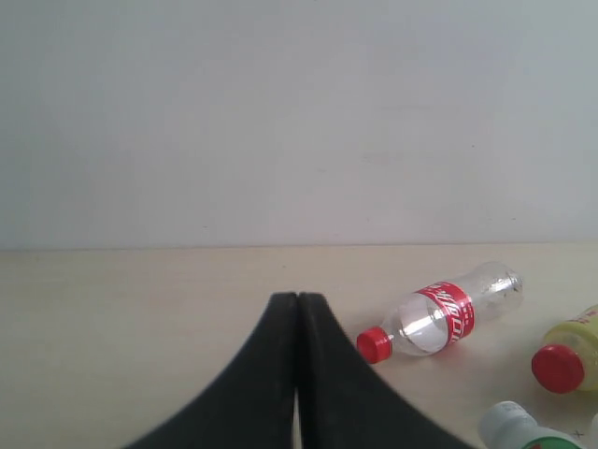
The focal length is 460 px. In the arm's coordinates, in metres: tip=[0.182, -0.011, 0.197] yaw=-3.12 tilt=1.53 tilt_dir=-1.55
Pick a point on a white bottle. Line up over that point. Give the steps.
White bottle: pixel (507, 427)
Where the gripper would land: below the picture
Offset right in the picture ≈ 0.151 m
Offset up in the picture ≈ 0.137 m
Picture right, in the arm's axes = (cos(yaw), sin(yaw)) = (cos(-3.12), sin(-3.12)) = (-1.000, -0.022)
Picture up, in the arm's axes = (-sin(yaw), cos(yaw)) = (0.022, -1.000)
Move = offset right · picture right + offset up · picture up = 0.151 · (-1.000, -0.022) + 0.137 · (0.022, -1.000) = (-0.148, -0.140) m
New position = tip + move = (0.182, -0.011) + (-0.148, -0.140) = (0.034, -0.151) m
Distance to move = √((-0.148)² + (-0.140)²) = 0.204 m
Lined up to begin with (within 0.02 m)? 0.204 ≥ 0.02, so no
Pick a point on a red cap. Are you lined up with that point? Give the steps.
Red cap: pixel (557, 367)
Where the gripper would land: below the picture
Offset right in the picture ≈ 0.240 m
Offset up in the picture ≈ 0.229 m
Picture right, in the arm's axes = (cos(yaw), sin(yaw)) = (cos(-3.12), sin(-3.12)) = (-1.000, -0.022)
Picture up, in the arm's axes = (-sin(yaw), cos(yaw)) = (0.022, -1.000)
Move = offset right · picture right + offset up · picture up = 0.240 · (-1.000, -0.022) + 0.229 · (0.022, -1.000) = (-0.235, -0.234) m
New position = tip + move = (0.182, -0.011) + (-0.235, -0.234) = (-0.053, -0.245) m
Distance to move = √((-0.235)² + (-0.234)²) = 0.332 m
Lined up (within 0.02 m)? 0.332 ≥ 0.02, so no
